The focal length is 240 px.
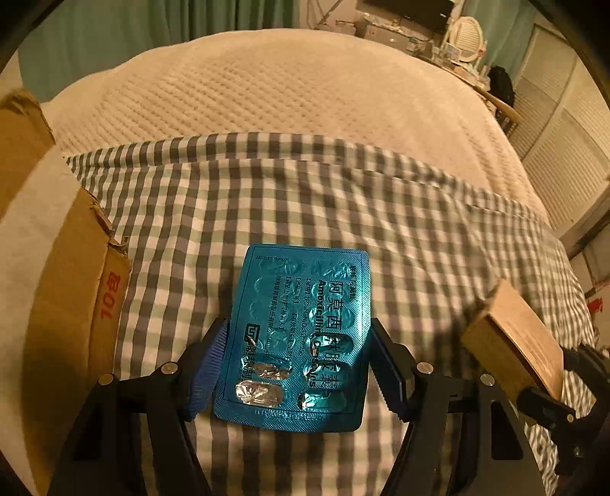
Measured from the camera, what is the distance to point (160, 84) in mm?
186

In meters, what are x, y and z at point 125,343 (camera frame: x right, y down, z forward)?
(-0.107, 0.053, 0.112)

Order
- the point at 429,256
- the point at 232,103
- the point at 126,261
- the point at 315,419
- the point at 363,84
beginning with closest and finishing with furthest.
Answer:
the point at 315,419 < the point at 126,261 < the point at 429,256 < the point at 232,103 < the point at 363,84

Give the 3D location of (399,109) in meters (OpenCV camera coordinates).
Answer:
(0.123, -0.179, 0.217)

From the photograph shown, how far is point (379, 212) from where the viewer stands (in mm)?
178

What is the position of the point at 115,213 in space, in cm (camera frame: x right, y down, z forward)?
(-15.7, -4.1, 15.6)

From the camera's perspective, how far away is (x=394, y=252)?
165 millimetres

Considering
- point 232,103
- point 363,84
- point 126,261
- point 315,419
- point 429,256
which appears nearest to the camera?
point 315,419

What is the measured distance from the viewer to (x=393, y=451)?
10.0 centimetres

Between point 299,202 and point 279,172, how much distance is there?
0.030 m

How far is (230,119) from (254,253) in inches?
5.81

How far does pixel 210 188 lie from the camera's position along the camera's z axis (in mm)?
174

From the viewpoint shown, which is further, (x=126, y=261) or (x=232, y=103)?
(x=232, y=103)

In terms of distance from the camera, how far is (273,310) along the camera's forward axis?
10.9cm

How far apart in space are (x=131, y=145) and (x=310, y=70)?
212 millimetres

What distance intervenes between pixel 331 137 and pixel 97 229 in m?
0.184

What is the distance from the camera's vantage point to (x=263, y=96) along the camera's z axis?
0.631 feet

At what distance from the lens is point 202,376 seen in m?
0.073

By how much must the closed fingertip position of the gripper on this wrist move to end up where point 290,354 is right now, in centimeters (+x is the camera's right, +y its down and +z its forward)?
(-0.2, 0.8, -3.1)

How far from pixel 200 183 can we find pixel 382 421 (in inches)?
8.49

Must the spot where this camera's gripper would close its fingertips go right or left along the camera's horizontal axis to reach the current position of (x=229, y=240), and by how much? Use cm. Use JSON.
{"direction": "left", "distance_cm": 4.5}

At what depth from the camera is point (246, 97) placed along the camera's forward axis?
0.191m

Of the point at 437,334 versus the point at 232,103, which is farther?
the point at 232,103

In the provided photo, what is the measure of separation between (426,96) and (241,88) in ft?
0.848

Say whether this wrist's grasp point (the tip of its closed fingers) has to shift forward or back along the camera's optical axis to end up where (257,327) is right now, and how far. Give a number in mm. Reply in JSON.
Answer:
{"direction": "back", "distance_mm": 25}

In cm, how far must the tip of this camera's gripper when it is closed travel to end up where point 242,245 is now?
6.1
